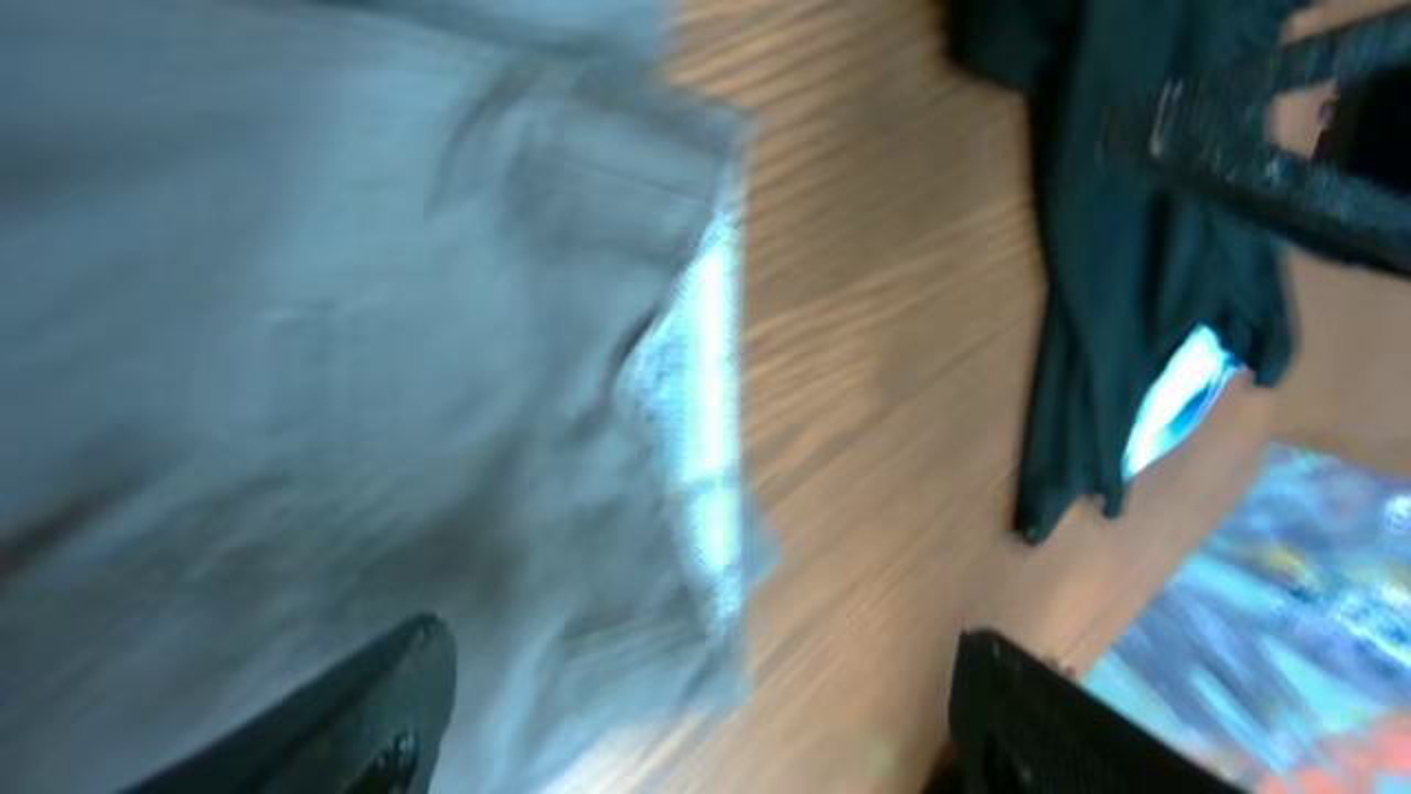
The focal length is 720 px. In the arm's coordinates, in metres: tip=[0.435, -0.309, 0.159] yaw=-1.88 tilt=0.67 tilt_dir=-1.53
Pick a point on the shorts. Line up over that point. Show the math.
Shorts: pixel (334, 331)
Going straight down, the gripper lands at: (392, 402)
Offset right in the picture ≈ -0.015 m
Offset up in the picture ≈ 0.024 m
Picture right, in the arm's axes = (cos(yaw), sin(yaw)) = (cos(-1.88), sin(-1.88)) = (-0.304, -0.953)
Picture up, in the arm's axes = (-sin(yaw), cos(yaw)) = (0.953, -0.304)
Move = offset right · picture right + offset up · picture up = -0.015 · (-0.304, -0.953) + 0.024 · (0.953, -0.304) = (0.027, 0.007) m
Goal = tip + move = (0.435, -0.309) + (0.027, 0.007) = (0.462, -0.302) m
Distance to move = √(0.027² + 0.007²) = 0.028 m
Lined up before the move (within 0.02 m)? 0.028 ≥ 0.02, so no
